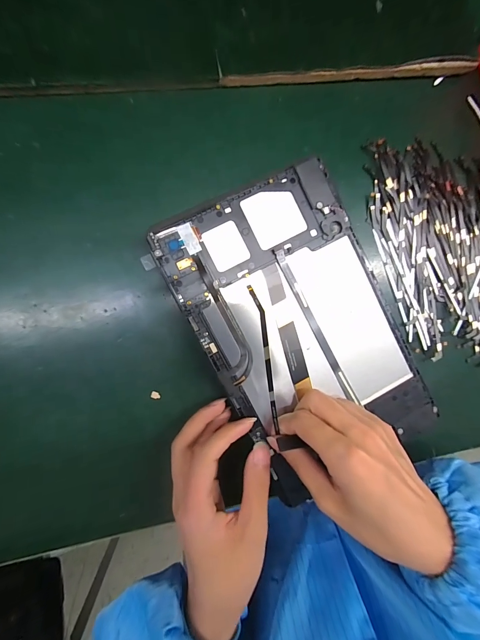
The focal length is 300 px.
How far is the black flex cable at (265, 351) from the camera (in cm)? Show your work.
Endpoints: (251, 286), (279, 435)
Real size: about 9.2 cm
Size in the image = sqrt((279 - 251)^2 + (435 - 286)^2) = 152 px
Distance from the camera = focal length * real size / size in the image = 300 * 9.2 / 152 = 18.2 cm
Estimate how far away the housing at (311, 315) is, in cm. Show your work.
Endpoints: (291, 166), (414, 432)
Real size: about 23.2 cm
Size in the image = sqrt((414 - 291)^2 + (432 - 166)^2) = 293 px
Distance from the camera = focal length * real size / size in the image = 300 * 23.2 / 293 = 23.8 cm
